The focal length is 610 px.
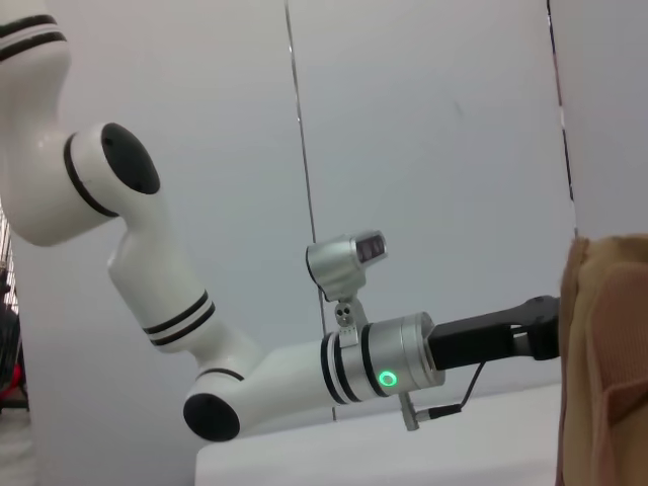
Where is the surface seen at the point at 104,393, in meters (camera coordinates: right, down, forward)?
(-0.306, 0.202, 0.838)

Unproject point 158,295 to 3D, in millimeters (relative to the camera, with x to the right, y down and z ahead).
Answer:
(-153, 45, 547)

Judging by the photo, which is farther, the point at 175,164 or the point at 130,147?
the point at 175,164

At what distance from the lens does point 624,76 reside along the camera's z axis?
82.9 cm

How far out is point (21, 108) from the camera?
48.2cm

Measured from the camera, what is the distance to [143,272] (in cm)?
54.1

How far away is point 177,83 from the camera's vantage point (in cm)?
87.2

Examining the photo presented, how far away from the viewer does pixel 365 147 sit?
912 mm

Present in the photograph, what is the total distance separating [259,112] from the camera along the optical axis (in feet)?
2.918

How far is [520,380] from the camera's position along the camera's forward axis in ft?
3.088

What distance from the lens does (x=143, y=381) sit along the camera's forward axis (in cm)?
84.5

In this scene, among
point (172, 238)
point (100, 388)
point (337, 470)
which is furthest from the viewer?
point (100, 388)

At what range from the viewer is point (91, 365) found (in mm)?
836

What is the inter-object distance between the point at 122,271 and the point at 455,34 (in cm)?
64.1

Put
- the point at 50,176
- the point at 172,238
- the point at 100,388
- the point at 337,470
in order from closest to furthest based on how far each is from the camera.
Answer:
the point at 50,176 < the point at 172,238 < the point at 337,470 < the point at 100,388

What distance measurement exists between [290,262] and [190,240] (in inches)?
5.70

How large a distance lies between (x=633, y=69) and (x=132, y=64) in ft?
2.217

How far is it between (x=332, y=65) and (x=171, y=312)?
1.646ft

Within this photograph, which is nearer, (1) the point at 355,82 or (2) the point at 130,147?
(2) the point at 130,147

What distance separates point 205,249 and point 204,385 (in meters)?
0.333

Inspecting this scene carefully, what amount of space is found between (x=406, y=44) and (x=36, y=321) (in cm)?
65.5

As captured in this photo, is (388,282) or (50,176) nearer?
(50,176)

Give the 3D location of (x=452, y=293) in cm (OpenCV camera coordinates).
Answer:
(18.3, 7.4, 92.7)
